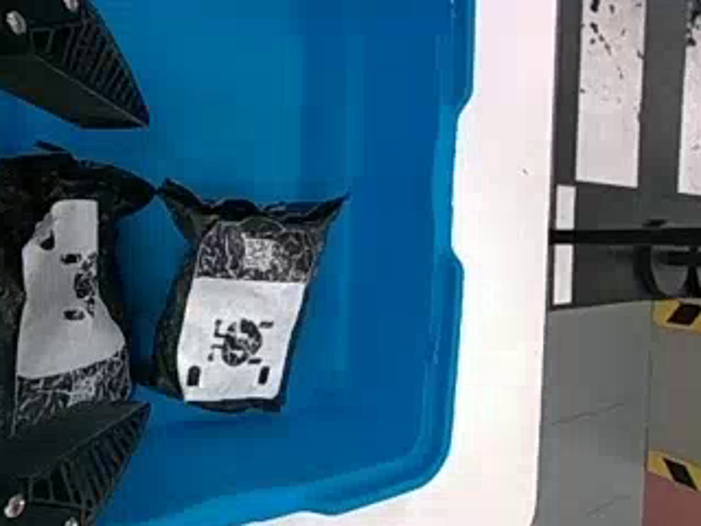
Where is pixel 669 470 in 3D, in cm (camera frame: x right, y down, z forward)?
(129.1, 84.2, 200.1)

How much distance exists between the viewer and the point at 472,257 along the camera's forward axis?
0.369 metres

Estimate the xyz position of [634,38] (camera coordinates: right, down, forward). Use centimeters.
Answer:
(108.0, -85.9, 186.5)

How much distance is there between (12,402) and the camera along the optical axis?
0.539ft

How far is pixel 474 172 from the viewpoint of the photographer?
1.197ft

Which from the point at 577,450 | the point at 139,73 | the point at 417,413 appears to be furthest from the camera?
the point at 577,450

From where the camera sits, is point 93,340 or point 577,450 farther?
point 577,450

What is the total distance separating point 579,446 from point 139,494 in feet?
6.451

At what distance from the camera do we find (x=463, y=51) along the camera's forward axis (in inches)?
9.96

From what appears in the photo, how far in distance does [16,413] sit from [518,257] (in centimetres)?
35.3

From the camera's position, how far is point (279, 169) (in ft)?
0.901

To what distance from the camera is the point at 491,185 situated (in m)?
0.375

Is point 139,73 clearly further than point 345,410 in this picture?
No

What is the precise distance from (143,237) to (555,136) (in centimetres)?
166.3

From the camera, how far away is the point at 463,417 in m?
0.376

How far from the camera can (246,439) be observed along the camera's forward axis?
0.249m

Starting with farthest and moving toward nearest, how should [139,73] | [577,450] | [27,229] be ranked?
1. [577,450]
2. [139,73]
3. [27,229]

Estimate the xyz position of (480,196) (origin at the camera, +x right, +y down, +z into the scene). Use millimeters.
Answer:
(99, -51, 370)

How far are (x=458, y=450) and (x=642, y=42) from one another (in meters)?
2.111

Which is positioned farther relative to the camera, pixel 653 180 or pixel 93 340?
pixel 653 180

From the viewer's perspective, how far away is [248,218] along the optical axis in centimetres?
20.6

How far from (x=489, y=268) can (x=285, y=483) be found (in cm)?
23.4

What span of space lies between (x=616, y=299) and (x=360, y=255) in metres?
1.918
